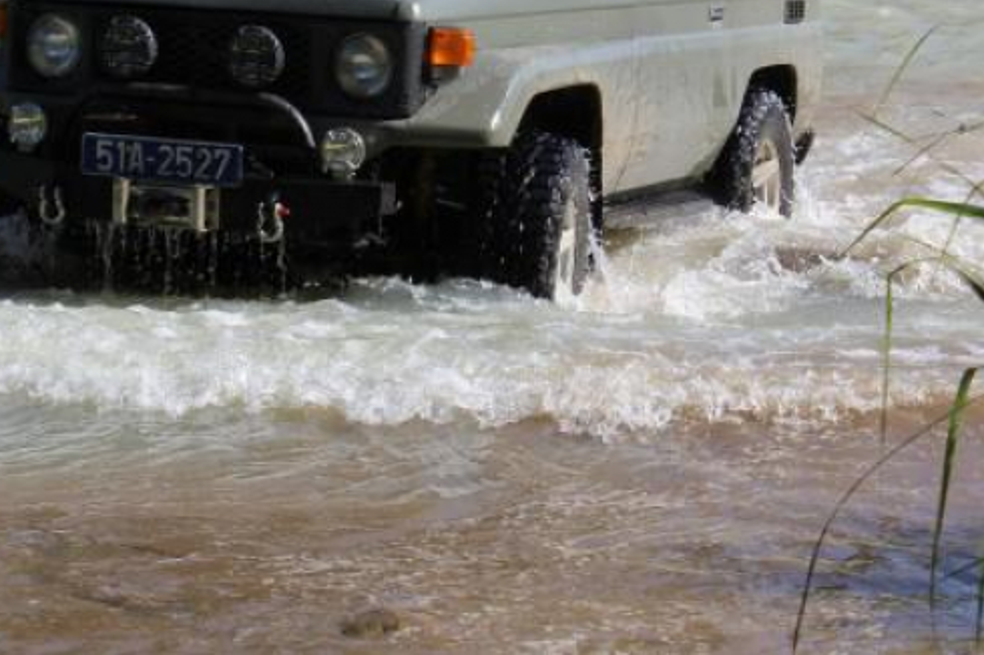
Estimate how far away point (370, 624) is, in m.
4.508
